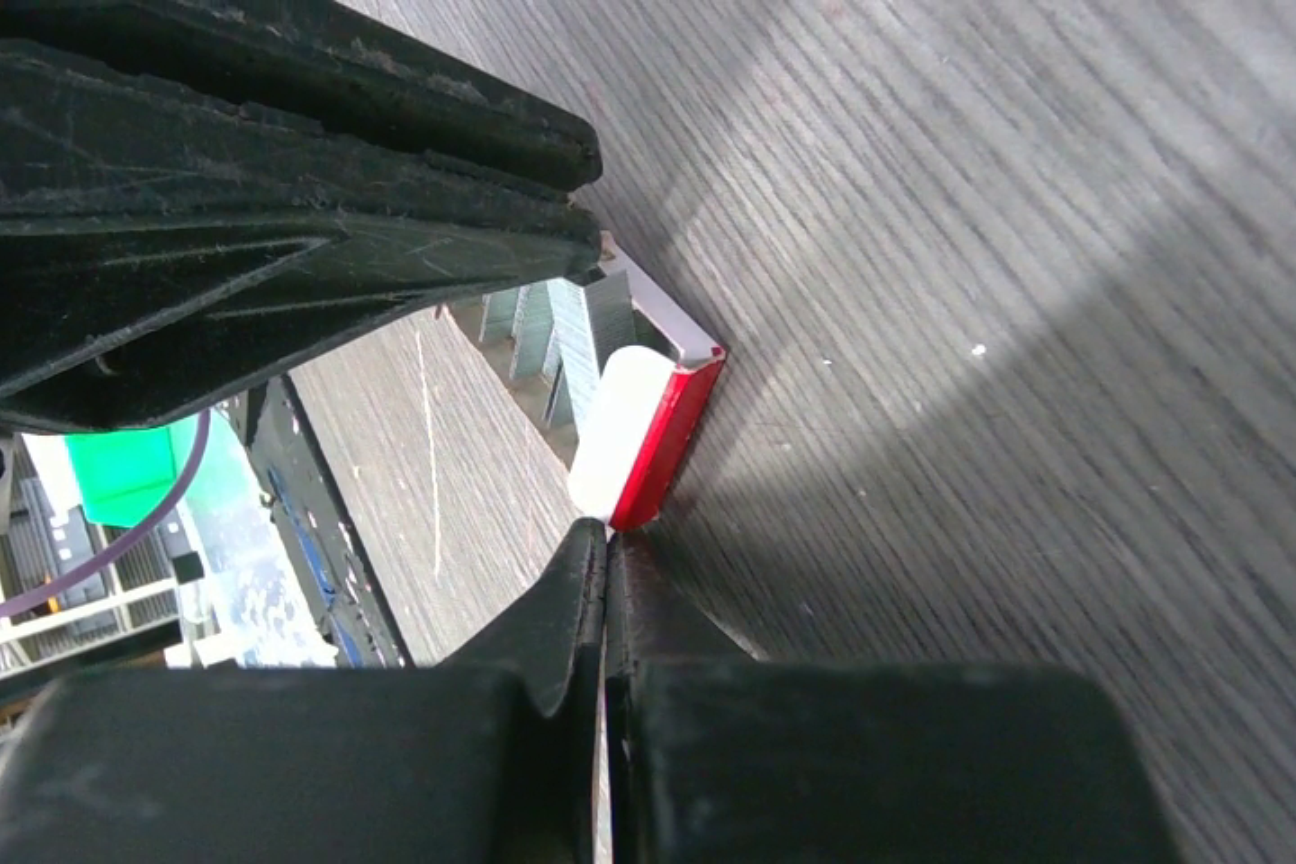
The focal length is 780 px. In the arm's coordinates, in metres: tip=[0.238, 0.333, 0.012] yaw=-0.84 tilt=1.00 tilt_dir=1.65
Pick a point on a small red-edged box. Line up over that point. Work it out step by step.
Small red-edged box: at (638, 423)
Spot straight below the gripper: (619, 530)
Offset right in the picture ≈ 0.021 m
Offset up in the picture ≈ 0.029 m
Picture right, in the arm's axes = (cos(yaw), sin(yaw)) = (cos(-0.84), sin(-0.84)) = (0.667, -0.745)
Picture up, in the arm's axes = (-sin(yaw), cos(yaw)) = (0.745, 0.667)
Move = offset right × picture right + offset up × picture up = 0.021 × (0.667, -0.745) + 0.029 × (0.745, 0.667) = (0.036, 0.004) m
Target = tip + move = (0.238, 0.333) + (0.036, 0.004) = (0.274, 0.337) m
Distance to move = √(0.036² + 0.004²) = 0.036 m
Already lined up (within 0.02 m)? 0.036 ≥ 0.02, so no
